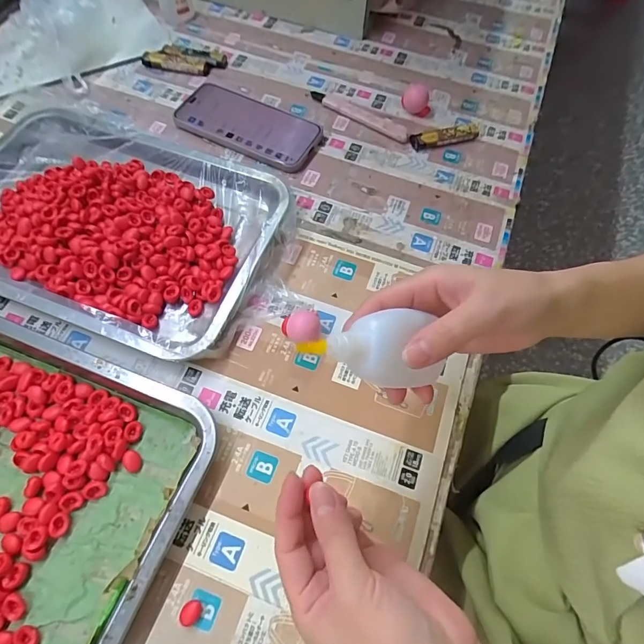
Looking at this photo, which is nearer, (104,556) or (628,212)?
(104,556)

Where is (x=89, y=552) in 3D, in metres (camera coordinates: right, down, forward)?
(-0.160, 0.158, 0.284)

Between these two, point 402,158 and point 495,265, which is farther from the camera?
point 402,158

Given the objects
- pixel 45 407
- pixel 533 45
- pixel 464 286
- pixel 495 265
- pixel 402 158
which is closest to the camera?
pixel 464 286

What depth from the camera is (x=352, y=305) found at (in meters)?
0.379

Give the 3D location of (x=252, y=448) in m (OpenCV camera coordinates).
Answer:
(-0.054, 0.098, 0.320)

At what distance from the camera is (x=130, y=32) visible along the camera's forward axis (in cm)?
57.7

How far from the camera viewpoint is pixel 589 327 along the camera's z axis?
267 millimetres

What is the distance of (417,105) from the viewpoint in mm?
494

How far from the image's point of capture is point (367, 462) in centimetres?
31.6

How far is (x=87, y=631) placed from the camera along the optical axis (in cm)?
26.3

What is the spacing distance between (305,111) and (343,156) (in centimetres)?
8.6

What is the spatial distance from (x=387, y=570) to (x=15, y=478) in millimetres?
271

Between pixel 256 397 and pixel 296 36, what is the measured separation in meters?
0.514

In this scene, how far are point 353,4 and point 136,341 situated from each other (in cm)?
52.7

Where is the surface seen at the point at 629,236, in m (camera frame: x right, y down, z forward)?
(1.034, -0.288, 1.390)

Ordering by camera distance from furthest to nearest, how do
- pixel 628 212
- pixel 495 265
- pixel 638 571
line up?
pixel 628 212 → pixel 495 265 → pixel 638 571

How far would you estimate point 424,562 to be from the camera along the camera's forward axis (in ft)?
0.947

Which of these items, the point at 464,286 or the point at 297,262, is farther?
the point at 297,262

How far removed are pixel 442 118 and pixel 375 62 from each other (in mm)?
134

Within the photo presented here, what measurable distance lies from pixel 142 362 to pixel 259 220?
0.177 metres

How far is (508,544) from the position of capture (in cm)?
31.4

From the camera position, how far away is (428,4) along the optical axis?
0.611 m
